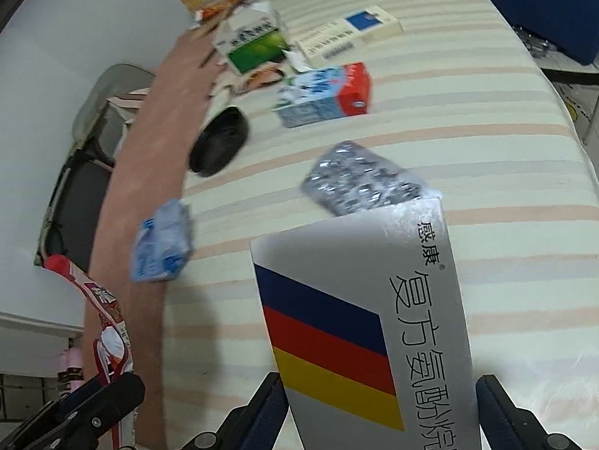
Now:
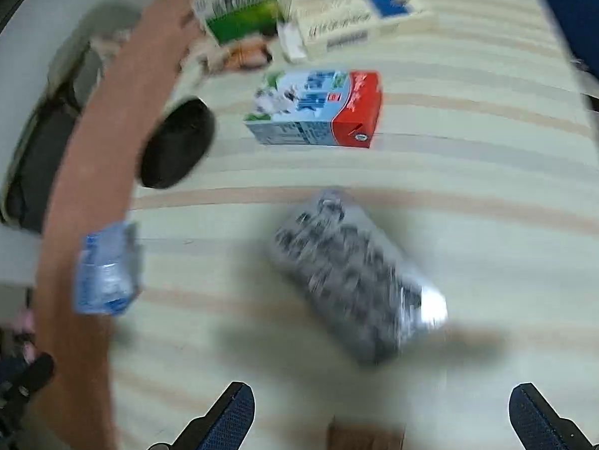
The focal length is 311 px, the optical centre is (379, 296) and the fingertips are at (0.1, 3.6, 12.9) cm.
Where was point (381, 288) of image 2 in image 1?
[388, 192]
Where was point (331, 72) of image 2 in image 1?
[330, 68]
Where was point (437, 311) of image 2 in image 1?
[433, 198]
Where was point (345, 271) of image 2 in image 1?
[360, 187]
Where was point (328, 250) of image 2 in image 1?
[346, 177]
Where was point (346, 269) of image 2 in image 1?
[361, 186]
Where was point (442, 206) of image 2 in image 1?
[427, 136]
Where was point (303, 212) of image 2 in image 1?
[325, 159]
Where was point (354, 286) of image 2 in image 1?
[368, 194]
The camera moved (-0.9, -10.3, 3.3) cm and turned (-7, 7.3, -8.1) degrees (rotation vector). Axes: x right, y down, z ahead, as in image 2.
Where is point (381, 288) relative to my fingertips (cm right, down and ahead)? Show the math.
Match in image 1: (388, 192)
Lens distortion: small
With the camera's turn undone = (388, 192) rotated by (7, -7.3, 8.1) degrees = (366, 147)
Parallax in y = 147 - 288 = -141 px
Pixels from centre = 147 - 296 = -149 px
Depth = (focal length * move down - pixels from centre * move ahead) / parallax = (311 * (-10.3) - (-149) * 3.3) / (-141) = (-3203.3 - (-491.7)) / (-141) = -2711.6 / (-141) = 19.2 cm
Right of the camera = (x - centre x) * depth / focal length = (381 - 379) * 19.2 / 311 = 0.1 cm
Down from the camera = (y - centre y) * depth / focal length = (288 - 296) * 19.2 / 311 = -0.5 cm
From the fingertips = (right, down, depth) - fingertips = (0.1, -0.5, 19.2) - (0.1, 3.6, 12.9) = (0.0, -4.1, 6.3) cm
Is that point where the fingertips would close? no
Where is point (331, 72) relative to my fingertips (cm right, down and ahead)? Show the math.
Match in image 1: (330, 68)
Lens distortion: too large to triangulate
Depth: about 17.8 cm
Right of the camera: about -3.4 cm
Down from the camera: about -16.1 cm
From the fingertips = (right, down, depth) - fingertips = (-3.4, -16.1, 17.8) - (0.1, 3.6, 12.9) = (-3.5, -19.7, 4.9) cm
Is that point where the fingertips would close? no
